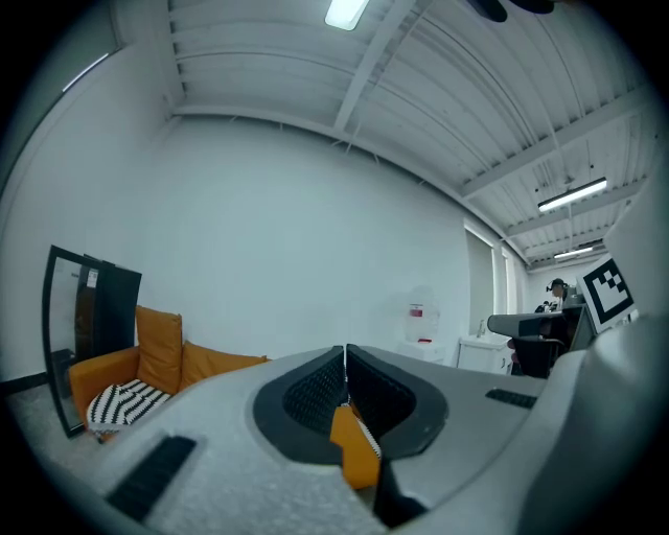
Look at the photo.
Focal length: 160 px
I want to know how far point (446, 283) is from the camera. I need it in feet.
5.3
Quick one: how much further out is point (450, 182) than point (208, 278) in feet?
2.9
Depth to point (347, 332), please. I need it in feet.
3.8
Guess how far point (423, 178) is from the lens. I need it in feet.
5.6
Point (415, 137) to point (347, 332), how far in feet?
6.9
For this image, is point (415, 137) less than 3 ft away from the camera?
nope
